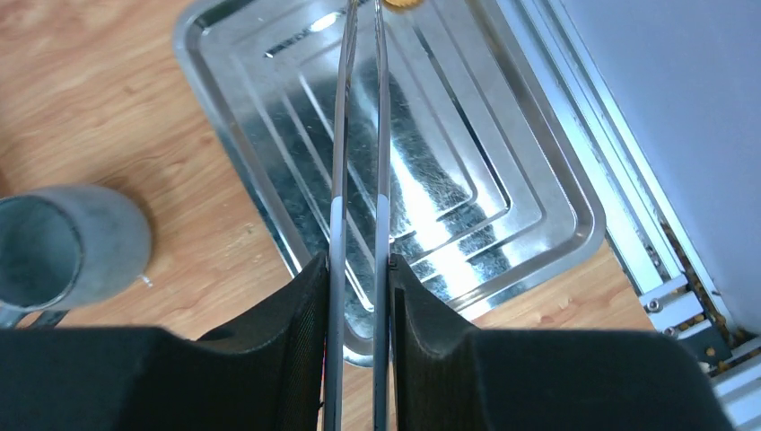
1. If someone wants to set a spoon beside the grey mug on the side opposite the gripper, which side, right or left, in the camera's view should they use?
Left
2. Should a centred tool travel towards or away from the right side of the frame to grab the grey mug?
Away from
